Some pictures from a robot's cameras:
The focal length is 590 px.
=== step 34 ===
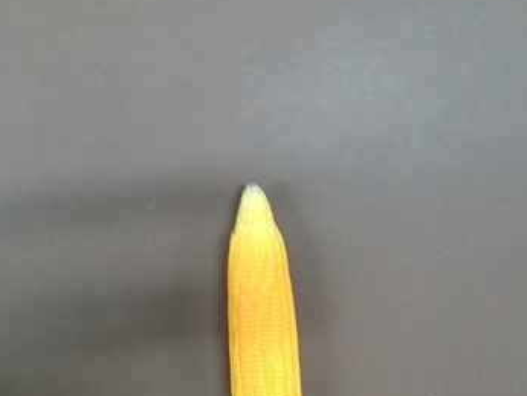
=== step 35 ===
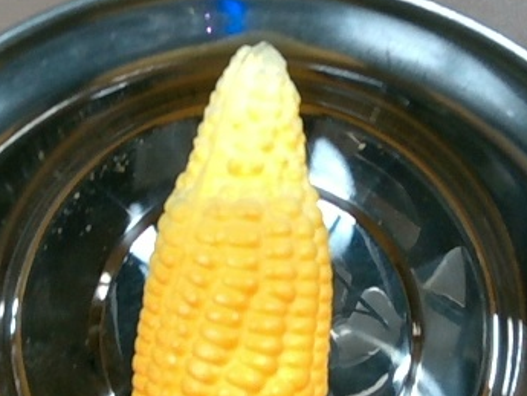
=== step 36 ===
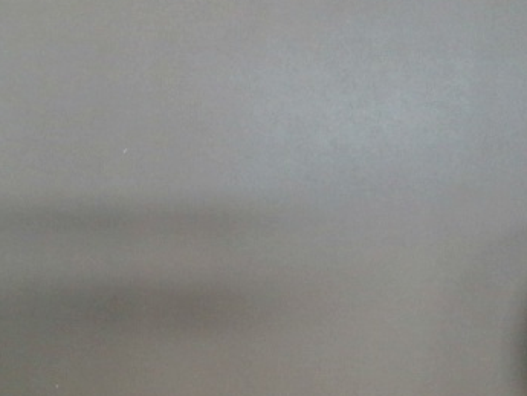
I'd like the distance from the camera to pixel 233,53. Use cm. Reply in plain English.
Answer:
I'd estimate 55.0 centimeters.
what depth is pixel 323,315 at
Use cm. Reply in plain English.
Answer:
Approximately 56.7 centimeters.
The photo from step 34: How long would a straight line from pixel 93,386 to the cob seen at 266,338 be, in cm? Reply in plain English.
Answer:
Somewhere around 15.0 centimeters.
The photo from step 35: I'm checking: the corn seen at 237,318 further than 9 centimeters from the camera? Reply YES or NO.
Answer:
YES
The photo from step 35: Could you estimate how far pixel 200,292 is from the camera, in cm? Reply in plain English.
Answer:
The camera is 11.8 centimeters from pixel 200,292.
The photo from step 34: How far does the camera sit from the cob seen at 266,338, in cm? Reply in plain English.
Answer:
The depth is 39.1 centimeters.
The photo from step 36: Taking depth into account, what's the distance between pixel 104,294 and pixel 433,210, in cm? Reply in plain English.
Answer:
Around 32.4 centimeters, point to point.
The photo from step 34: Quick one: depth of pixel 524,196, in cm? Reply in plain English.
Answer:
42.3 centimeters, roughly.
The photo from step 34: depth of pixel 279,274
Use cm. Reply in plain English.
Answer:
Looks like 39.3 centimeters.
